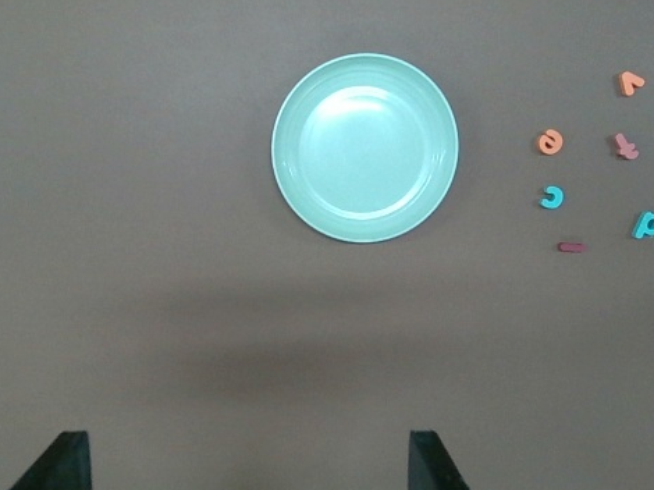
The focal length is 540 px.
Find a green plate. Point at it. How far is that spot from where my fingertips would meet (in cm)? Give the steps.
Where the fingertips would meet: pixel (251, 442), depth ≈ 16.4 cm
Green plate: pixel (366, 128), depth ≈ 58.3 cm
Ahead = object depth - fingertip depth = 58.3 - 16.4 = 41.9 cm
Right of the fingertips ≈ 9.8 cm
Down from the fingertips ≈ -18.1 cm
Straight-line distance = √(ahead² + right² + down²) = √(41.9² + 9.8² + (-18.1)²) = 46.7 cm
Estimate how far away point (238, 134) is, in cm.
59.0
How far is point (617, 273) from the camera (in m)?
0.612
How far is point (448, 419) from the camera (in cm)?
64.0
